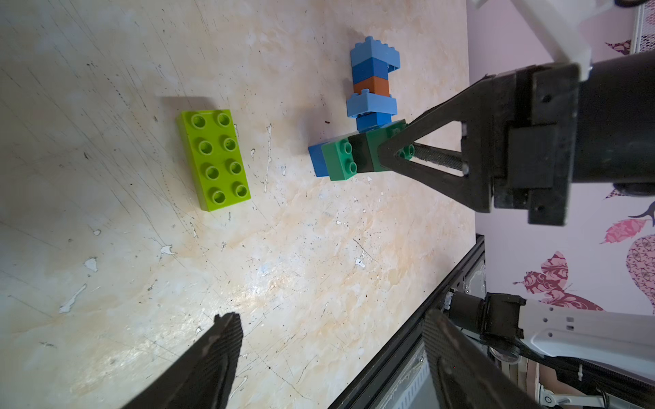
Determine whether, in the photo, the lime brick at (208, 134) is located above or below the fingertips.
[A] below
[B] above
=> B
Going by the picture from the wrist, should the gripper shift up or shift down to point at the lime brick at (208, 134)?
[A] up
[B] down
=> A
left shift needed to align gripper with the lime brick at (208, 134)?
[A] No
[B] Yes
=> B
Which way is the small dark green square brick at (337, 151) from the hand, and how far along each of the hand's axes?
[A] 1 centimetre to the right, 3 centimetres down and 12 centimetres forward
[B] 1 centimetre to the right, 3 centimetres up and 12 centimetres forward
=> B
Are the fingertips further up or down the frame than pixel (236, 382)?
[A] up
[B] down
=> A
